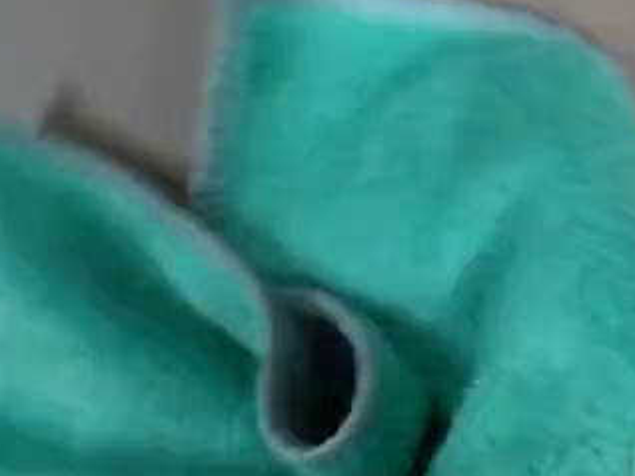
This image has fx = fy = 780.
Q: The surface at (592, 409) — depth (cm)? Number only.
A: 11.9
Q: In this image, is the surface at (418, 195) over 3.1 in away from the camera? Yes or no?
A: yes
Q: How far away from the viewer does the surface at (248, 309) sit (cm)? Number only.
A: 15.3
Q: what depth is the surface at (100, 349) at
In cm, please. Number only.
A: 15.6
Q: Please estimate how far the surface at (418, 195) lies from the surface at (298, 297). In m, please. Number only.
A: 0.031
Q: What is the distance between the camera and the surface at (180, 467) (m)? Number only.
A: 0.148
